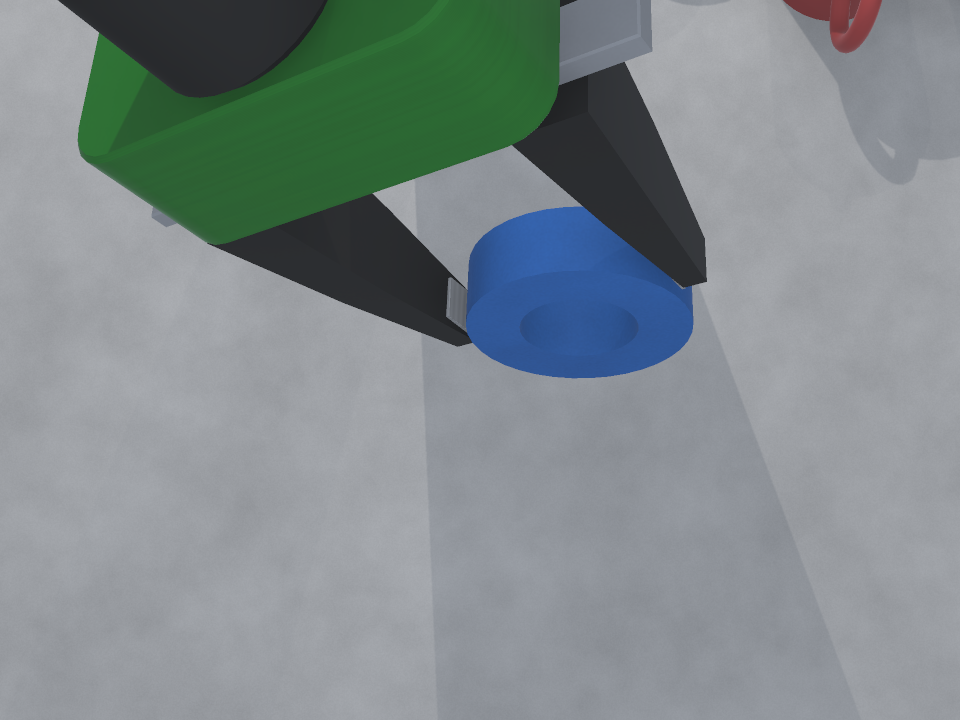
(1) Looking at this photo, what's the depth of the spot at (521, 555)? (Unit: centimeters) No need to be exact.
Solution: 68 centimeters
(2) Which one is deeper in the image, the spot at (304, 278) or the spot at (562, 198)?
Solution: the spot at (562, 198)
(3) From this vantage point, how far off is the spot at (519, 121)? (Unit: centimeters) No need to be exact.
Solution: 25 centimeters
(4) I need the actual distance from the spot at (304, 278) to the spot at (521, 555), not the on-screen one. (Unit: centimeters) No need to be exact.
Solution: 38 centimeters
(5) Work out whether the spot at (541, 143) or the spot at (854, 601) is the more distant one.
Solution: the spot at (854, 601)
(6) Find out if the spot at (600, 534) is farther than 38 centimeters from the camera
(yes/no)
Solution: yes
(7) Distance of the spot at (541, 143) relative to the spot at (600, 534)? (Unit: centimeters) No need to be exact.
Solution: 44 centimeters
